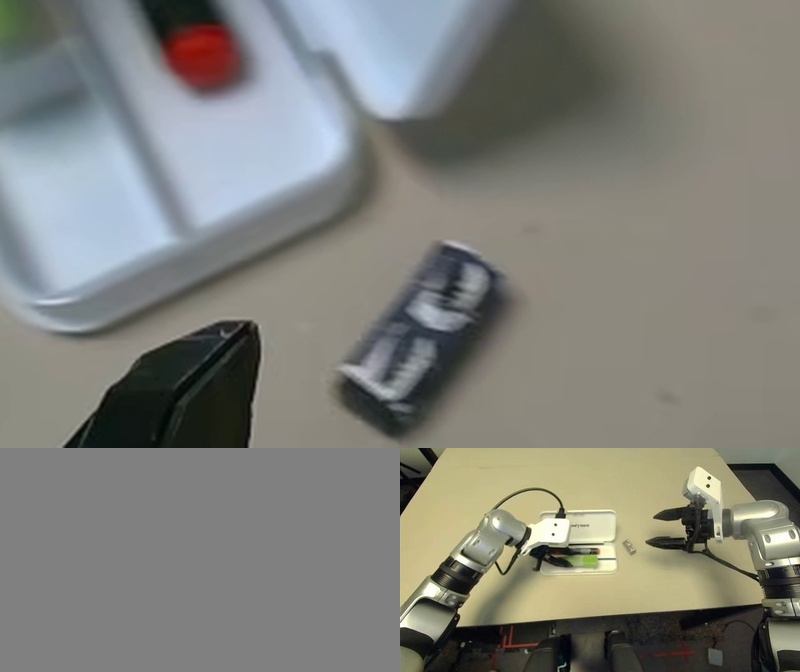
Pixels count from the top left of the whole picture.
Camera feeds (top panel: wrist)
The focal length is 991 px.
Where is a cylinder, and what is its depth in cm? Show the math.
Pixel: (424, 341)
Edge pixels: (363, 415), (482, 259)
Span in pixels = sqrt((482 - 363)^2 + (415 - 259)^2) = 196 px
Physical span ≈ 4.3 cm
Depth = focal length * physical span / span in pixels = 991 * 4.3 / 196 = 21.7 cm
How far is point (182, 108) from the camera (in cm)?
23.6
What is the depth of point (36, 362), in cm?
21.6
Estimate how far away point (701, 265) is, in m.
0.229
